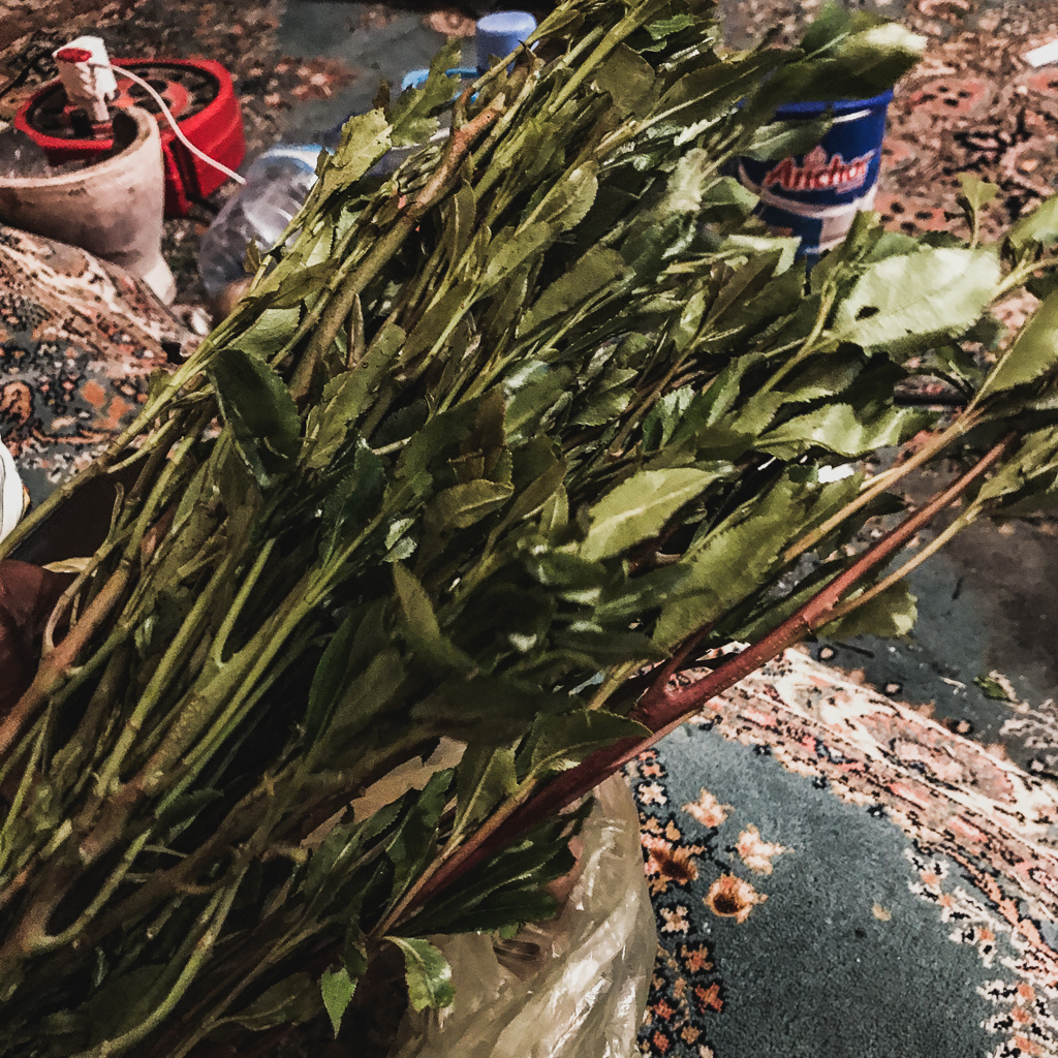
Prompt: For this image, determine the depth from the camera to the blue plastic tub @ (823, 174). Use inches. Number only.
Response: 39.3

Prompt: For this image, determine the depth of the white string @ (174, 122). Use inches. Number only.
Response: 49.1

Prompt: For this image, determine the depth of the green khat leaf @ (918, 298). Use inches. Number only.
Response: 23.3

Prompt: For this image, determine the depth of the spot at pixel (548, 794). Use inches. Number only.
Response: 23.6

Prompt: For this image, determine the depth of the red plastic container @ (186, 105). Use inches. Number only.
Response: 50.9

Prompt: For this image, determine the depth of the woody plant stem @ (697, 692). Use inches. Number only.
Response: 23.0

